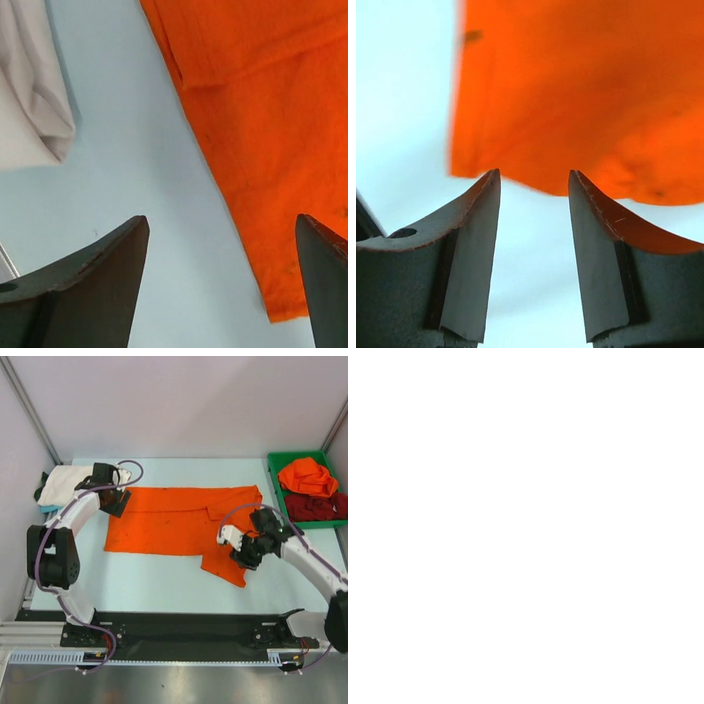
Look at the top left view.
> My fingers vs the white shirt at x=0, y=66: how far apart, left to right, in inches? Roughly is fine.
left by 5 in
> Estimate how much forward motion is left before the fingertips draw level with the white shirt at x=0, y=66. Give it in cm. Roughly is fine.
10 cm
